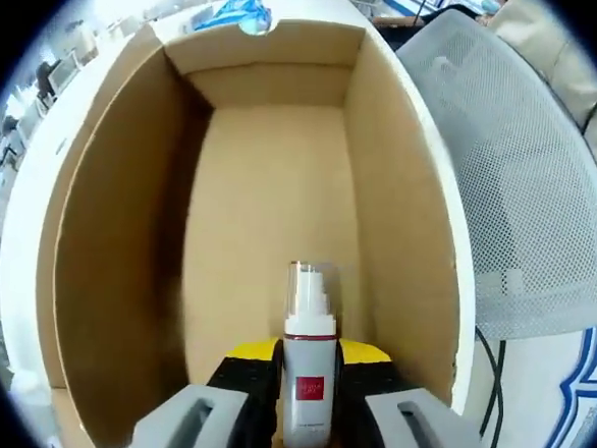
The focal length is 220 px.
If I'm looking through this camera, how far away is the surface at [252, 114]? A rough figure will do. 176 mm
I need to know: is the bottle at [310, 368] nearer the camera than the surface at [238, 161] is? yes
How far is the bottle at [310, 368] away from the surface at [131, 279]? A rough figure will do. 112 mm
From the camera's point of view, is the surface at [223, 219] or the surface at [131, 279] farther away? the surface at [223, 219]
whats closer to the camera the surface at [282, 365] or the surface at [354, 164] the surface at [282, 365]
